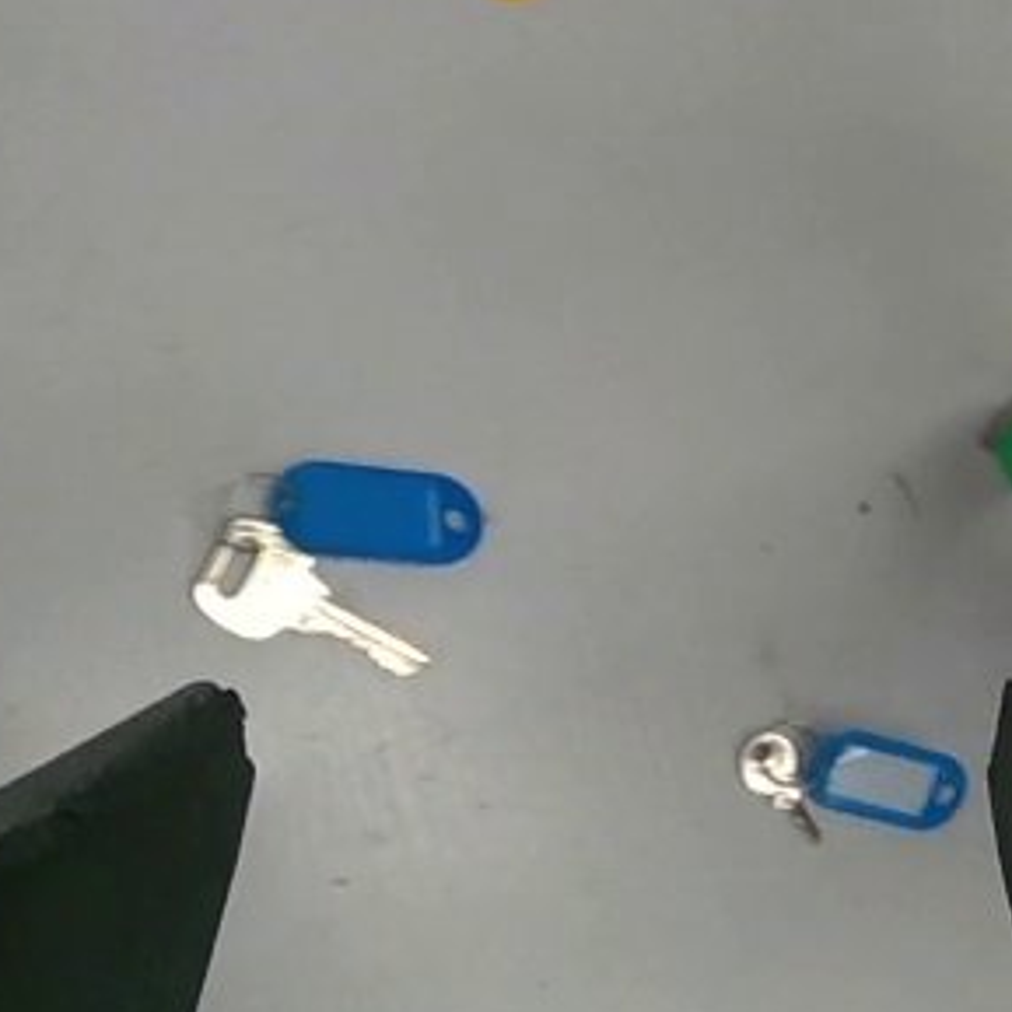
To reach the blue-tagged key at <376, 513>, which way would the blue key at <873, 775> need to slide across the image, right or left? left
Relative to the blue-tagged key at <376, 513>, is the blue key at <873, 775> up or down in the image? down
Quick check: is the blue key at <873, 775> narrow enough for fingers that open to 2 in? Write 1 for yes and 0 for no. 1
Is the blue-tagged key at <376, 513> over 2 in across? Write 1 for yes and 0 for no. 0
